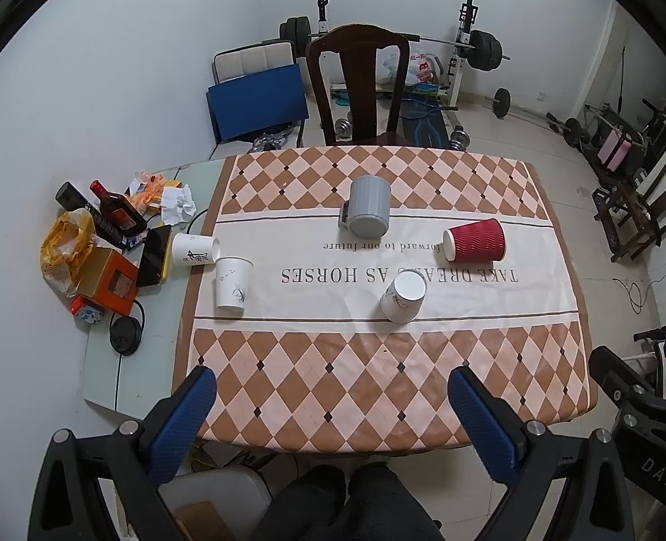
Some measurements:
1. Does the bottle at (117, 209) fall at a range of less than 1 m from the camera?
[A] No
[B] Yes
B
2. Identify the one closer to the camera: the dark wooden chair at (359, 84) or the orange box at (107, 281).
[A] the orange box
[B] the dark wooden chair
A
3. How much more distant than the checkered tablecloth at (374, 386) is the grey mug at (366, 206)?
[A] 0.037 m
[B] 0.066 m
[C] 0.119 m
B
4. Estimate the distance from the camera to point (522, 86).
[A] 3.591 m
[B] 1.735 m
B
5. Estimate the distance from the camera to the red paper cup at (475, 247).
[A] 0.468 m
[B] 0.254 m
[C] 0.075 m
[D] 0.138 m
A
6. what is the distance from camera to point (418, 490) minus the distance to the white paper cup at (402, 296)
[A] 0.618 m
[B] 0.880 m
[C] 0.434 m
C
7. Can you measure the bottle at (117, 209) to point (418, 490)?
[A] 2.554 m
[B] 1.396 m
B
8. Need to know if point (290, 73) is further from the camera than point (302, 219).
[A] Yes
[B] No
A
